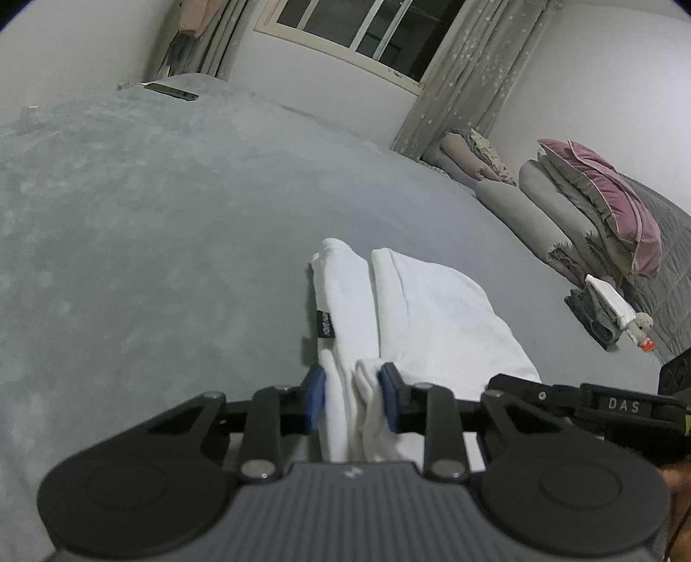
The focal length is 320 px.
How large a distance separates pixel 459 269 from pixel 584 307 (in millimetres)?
454

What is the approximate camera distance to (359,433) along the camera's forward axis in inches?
5.46

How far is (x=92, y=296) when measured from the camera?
0.145 metres

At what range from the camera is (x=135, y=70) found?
50.68 inches

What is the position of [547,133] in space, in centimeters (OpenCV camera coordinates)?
(142.4, -123.9, 182.7)

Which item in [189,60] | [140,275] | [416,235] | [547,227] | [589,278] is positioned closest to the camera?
[140,275]

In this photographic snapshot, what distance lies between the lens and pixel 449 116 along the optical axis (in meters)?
2.172

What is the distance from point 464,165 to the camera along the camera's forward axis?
6.378 ft

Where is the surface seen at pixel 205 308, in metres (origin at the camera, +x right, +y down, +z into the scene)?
(-0.093, 0.004, 0.188)

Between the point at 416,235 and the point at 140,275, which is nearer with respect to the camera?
the point at 140,275

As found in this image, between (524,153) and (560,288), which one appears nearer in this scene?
(560,288)

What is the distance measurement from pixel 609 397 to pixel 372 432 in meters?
0.157

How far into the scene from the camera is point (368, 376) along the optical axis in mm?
151

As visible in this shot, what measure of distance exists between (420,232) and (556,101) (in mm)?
2333

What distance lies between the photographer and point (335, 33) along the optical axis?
1831mm

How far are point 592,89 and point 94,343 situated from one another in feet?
8.825

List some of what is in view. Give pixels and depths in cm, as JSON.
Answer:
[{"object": "white garment", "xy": [414, 302], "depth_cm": 22.7}]

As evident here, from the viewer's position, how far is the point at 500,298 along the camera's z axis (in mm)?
457
